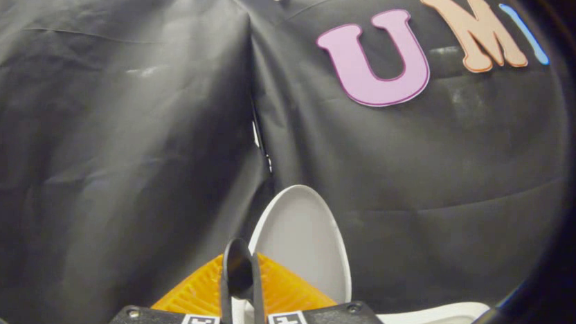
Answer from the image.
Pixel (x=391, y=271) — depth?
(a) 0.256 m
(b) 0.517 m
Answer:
b
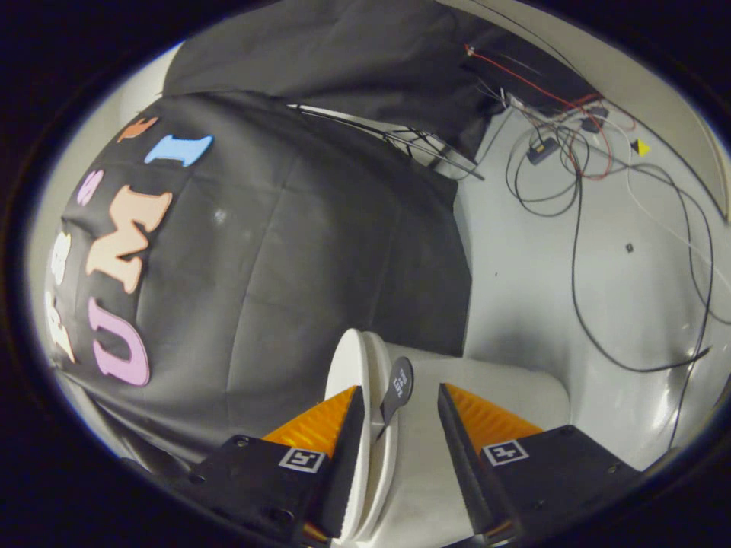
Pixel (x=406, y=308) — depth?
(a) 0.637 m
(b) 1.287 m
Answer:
a
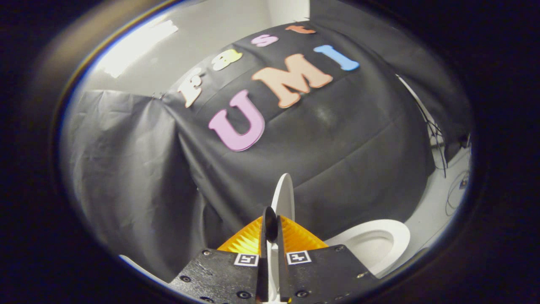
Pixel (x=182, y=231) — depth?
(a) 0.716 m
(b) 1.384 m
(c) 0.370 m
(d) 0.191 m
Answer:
c
